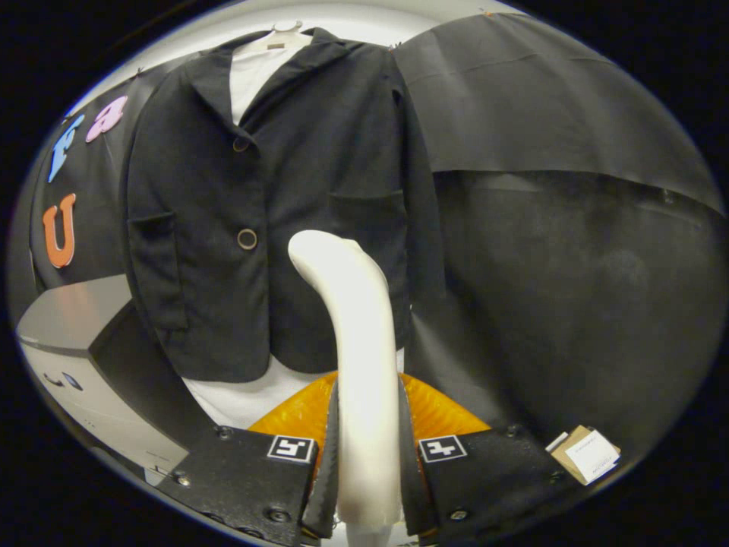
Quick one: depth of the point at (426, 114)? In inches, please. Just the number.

20.6

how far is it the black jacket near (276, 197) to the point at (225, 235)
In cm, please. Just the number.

7.4

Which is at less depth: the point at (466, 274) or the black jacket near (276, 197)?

black jacket near (276, 197)

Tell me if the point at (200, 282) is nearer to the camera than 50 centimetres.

Yep

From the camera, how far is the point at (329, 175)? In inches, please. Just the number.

10.1

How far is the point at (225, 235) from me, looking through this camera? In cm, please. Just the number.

23.2

